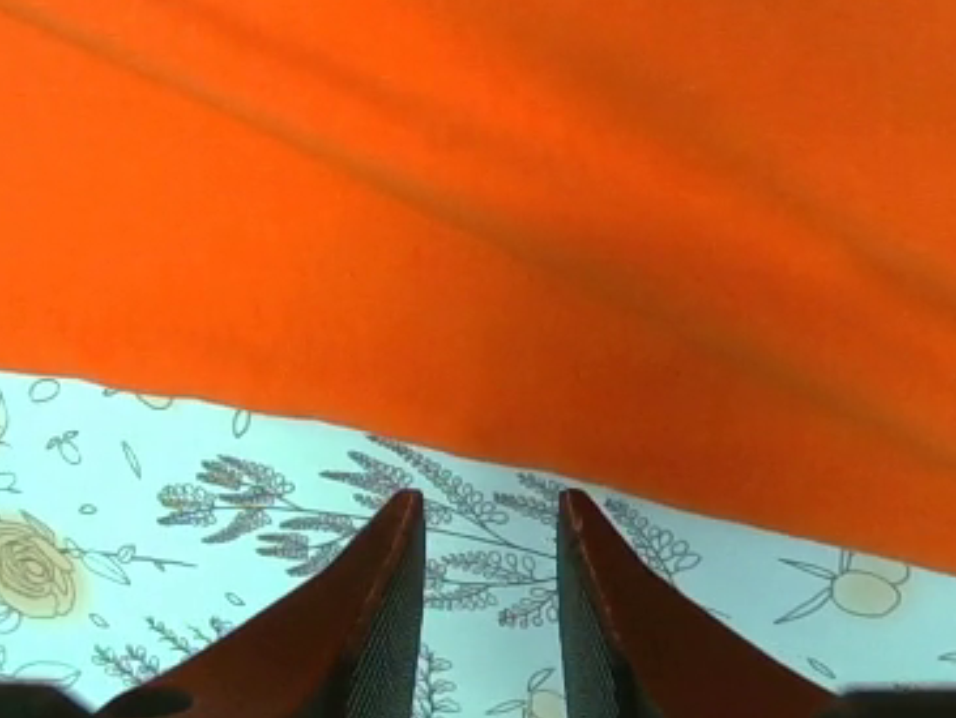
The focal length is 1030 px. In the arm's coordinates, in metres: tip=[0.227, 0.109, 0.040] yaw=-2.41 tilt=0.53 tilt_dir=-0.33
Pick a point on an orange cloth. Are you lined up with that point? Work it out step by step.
Orange cloth: pixel (805, 139)
Where the gripper would land: (537, 424)
Error right in the image ≈ 0.038 m
Error up in the image ≈ 0.051 m
Image right, in the arm's axes = (cos(yaw), sin(yaw)) = (cos(-2.41), sin(-2.41)) = (-0.744, -0.668)
Image up, in the arm's axes = (-sin(yaw), cos(yaw)) = (0.668, -0.744)
Move = error right × image right + error up × image up = 0.038 × (-0.744, -0.668) + 0.051 × (0.668, -0.744) = (0.006, -0.063) m
Goal = tip + move = (0.227, 0.109) + (0.006, -0.063) = (0.233, 0.046) m
Distance to move = √(0.006² + (-0.063)²) = 0.063 m
Lined up (within 0.02 m)? 0.063 ≥ 0.02, so no
